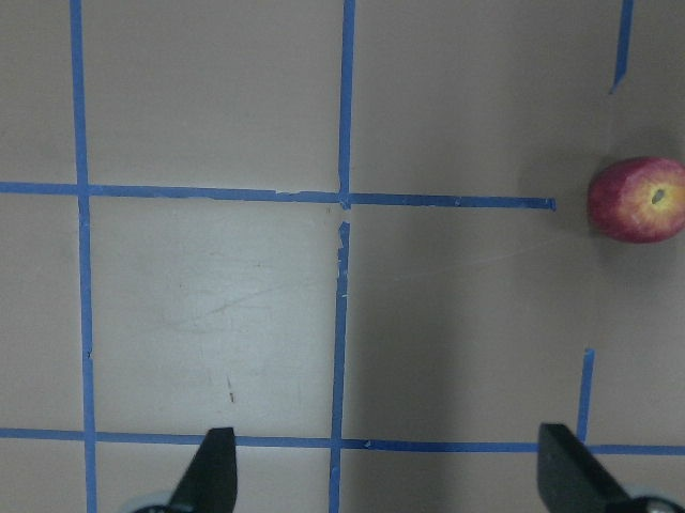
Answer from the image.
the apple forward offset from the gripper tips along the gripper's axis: 24.8 cm
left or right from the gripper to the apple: right
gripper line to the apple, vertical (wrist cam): up by 7.9 cm
